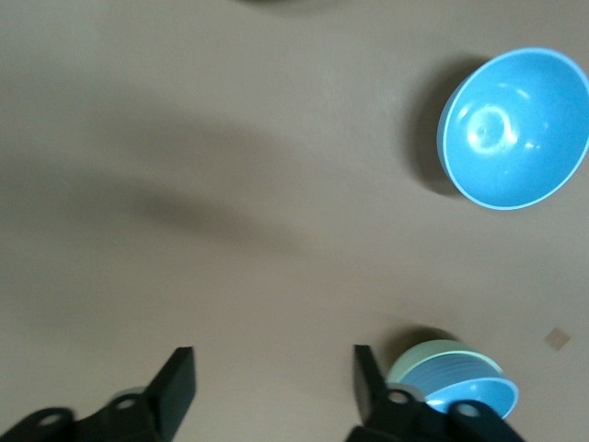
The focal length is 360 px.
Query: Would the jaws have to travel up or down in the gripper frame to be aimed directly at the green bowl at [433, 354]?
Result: down
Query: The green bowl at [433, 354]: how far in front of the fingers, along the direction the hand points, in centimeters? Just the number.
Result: 20.5
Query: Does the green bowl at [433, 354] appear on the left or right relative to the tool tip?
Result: right
